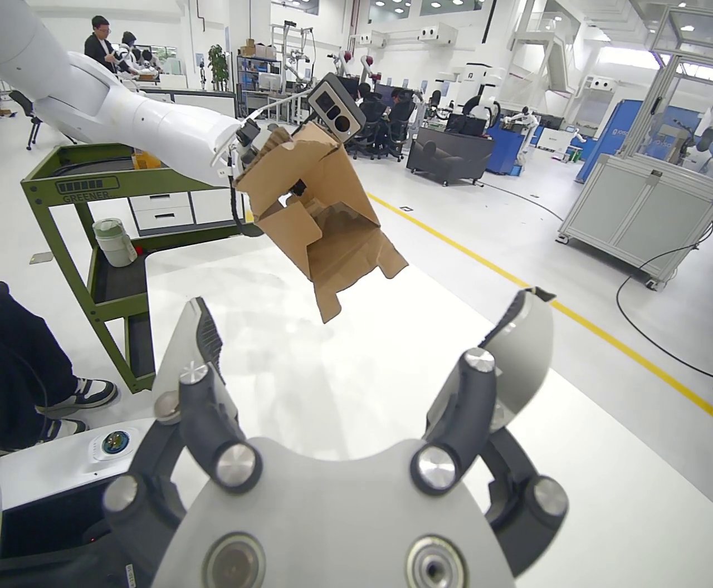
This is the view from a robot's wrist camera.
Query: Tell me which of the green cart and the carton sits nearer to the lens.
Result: the carton
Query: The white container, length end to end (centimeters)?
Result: 14.8 centimetres
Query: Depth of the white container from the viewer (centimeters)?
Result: 77.1 centimetres
